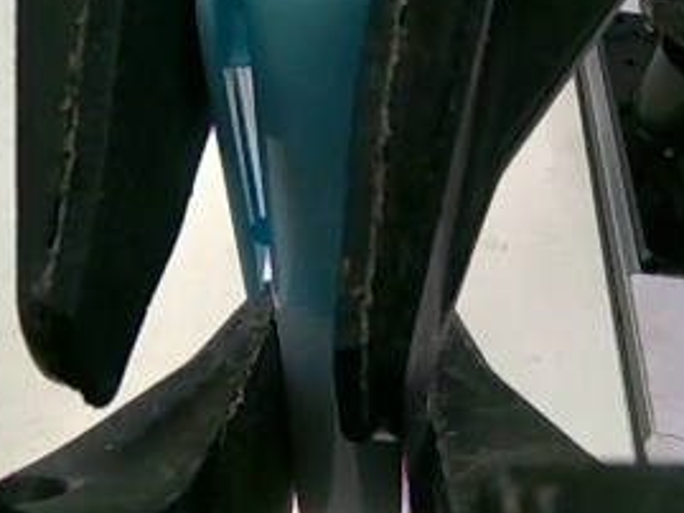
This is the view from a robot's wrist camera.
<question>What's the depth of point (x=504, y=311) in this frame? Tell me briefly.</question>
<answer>Measured from the camera, point (x=504, y=311) is 48.4 centimeters away.</answer>
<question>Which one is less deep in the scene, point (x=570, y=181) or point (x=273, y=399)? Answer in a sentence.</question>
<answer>Of point (x=570, y=181) and point (x=273, y=399), the shallower in depth is point (x=273, y=399).</answer>
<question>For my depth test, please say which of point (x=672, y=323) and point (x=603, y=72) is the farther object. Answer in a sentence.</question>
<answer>In this photo, of point (x=672, y=323) and point (x=603, y=72), the more distant one is point (x=603, y=72).</answer>
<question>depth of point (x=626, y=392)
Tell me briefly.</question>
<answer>The camera's distance to point (x=626, y=392) comes out to 46.5 centimeters.</answer>
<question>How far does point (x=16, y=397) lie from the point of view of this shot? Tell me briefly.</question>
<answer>The photo places point (x=16, y=397) at a depth of 43.0 centimeters.</answer>
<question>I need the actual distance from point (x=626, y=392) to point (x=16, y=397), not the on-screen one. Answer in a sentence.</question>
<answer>A string stretched from point (x=626, y=392) to point (x=16, y=397) would measure 27.2 centimeters.</answer>
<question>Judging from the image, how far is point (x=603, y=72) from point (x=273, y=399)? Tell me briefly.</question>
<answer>From point (x=603, y=72) to point (x=273, y=399) it is 52.6 centimeters.</answer>
